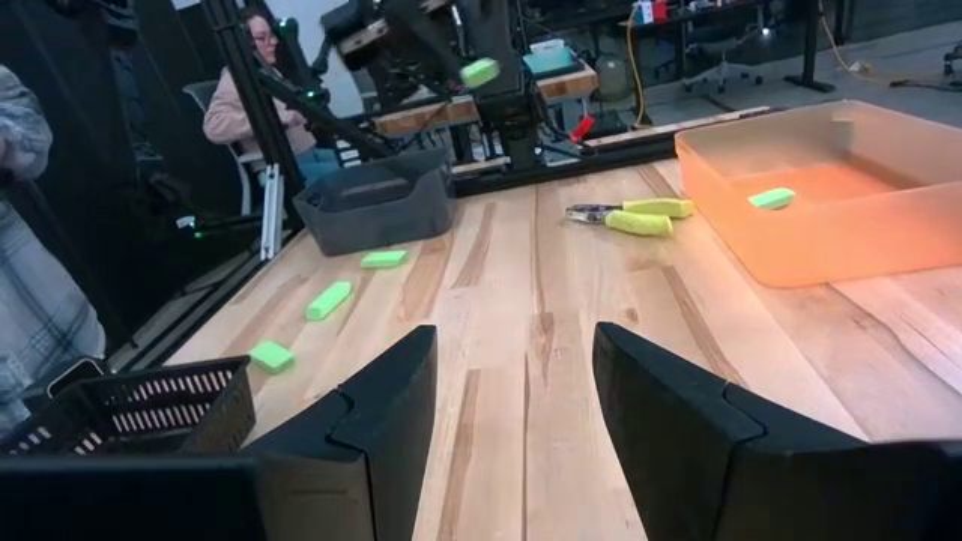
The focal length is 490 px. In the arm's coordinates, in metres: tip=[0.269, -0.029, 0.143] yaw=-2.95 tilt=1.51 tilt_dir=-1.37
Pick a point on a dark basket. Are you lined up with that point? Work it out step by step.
Dark basket: pixel (175, 408)
Spot straight below the gripper: below the image
Error right in the image: about -0.277 m
Error up in the image: about 0.201 m
Image right, in the arm's axes = (cos(yaw), sin(yaw)) = (cos(-2.95), sin(-2.95)) = (-0.982, -0.190)
Image up, in the arm's axes = (-sin(yaw), cos(yaw)) = (0.190, -0.982)
Move = error right * image right + error up * image up = -0.277 * (-0.982, -0.190) + 0.201 * (0.190, -0.982) = (0.310, -0.145) m
New position = tip + move = (0.269, -0.029) + (0.310, -0.145) = (0.579, -0.174) m
Length of the move = sqrt(0.310^2 + (-0.145)^2) = 0.342 m
Lined up (within 0.02 m)? 0.342 >= 0.02, so no
